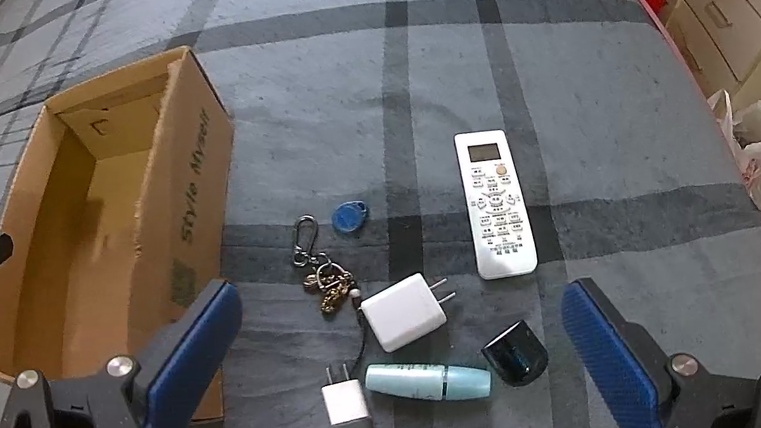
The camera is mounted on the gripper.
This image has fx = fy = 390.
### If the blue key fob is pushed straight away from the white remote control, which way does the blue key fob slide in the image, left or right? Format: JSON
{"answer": "left"}

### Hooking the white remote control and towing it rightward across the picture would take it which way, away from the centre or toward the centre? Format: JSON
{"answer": "away from the centre"}

